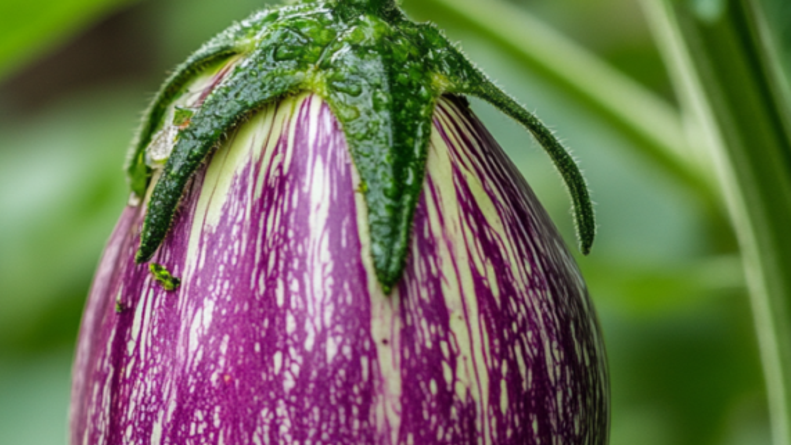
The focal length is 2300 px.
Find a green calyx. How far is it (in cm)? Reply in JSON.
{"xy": [359, 97], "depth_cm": 40.2}
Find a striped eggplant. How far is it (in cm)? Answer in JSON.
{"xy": [333, 423], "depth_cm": 39.4}
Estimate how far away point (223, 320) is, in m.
0.40
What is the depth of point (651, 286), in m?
0.59
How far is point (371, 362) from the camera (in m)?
0.40
